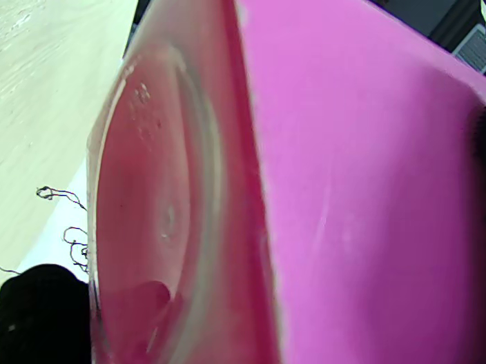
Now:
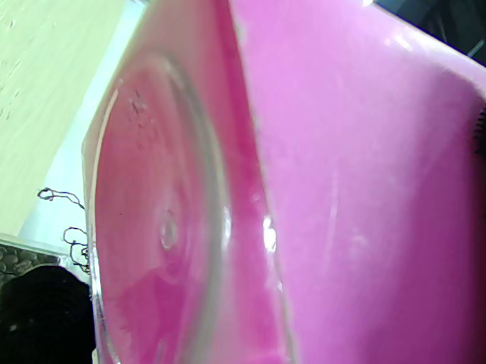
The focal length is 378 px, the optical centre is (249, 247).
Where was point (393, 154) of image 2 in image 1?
moved
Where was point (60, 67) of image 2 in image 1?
[32, 183]
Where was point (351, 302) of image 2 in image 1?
moved
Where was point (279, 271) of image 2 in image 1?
moved
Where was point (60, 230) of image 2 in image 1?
hidden
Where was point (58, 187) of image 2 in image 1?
hidden
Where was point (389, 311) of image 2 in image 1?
moved
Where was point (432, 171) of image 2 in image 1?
moved
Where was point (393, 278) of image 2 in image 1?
moved
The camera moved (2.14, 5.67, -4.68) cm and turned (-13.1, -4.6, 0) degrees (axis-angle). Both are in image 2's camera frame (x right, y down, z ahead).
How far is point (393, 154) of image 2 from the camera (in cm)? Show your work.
Same point in image 1: it moved, so can't triangulate
Depth by eye ≈ 6.8 cm
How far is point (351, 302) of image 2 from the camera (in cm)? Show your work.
Same point in image 1: it moved, so can't triangulate
Depth by eye ≈ 6.4 cm
